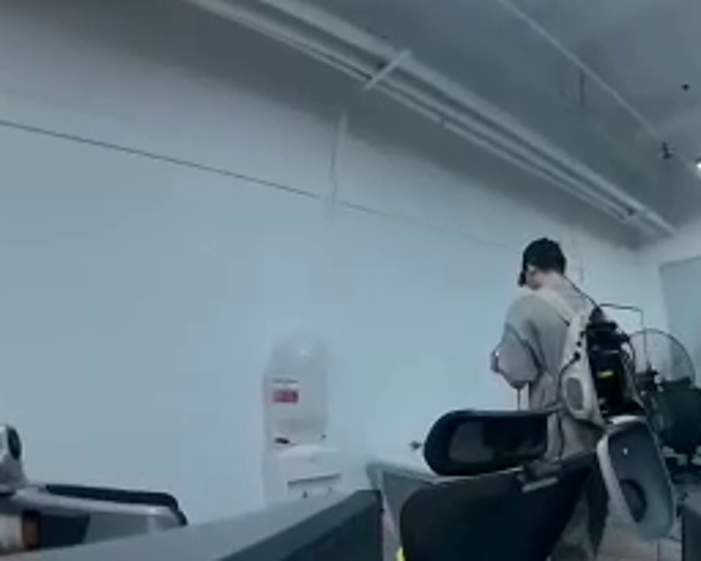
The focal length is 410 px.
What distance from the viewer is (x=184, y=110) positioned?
86.13 inches

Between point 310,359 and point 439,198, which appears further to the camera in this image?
point 439,198

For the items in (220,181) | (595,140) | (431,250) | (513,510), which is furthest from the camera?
(595,140)

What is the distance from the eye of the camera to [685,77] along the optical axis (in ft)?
8.678

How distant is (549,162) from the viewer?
2.807m

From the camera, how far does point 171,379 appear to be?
1.885 meters

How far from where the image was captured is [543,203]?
3.392 m

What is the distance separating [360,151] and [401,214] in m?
0.468

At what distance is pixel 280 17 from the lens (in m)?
1.964

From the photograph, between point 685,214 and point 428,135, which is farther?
point 685,214

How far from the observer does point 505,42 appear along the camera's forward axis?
2748 millimetres

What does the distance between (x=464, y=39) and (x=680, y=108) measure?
2232mm

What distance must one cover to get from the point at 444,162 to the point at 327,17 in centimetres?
136.6

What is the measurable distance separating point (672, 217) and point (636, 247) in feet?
1.897

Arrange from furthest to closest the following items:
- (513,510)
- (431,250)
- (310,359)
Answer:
(431,250)
(310,359)
(513,510)

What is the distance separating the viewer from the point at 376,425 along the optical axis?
2.219 meters

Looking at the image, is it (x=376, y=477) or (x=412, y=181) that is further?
(x=412, y=181)

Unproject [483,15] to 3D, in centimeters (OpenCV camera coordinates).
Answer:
(78.5, -188.7, 255.0)

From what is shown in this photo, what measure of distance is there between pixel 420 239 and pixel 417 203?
25.1 centimetres

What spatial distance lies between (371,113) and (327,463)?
2115 millimetres

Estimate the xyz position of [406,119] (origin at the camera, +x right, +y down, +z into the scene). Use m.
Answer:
(0.341, -1.135, 2.850)

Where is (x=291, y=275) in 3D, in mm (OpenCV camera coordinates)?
(-302, -28, 2249)

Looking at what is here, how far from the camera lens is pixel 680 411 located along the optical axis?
2761 millimetres
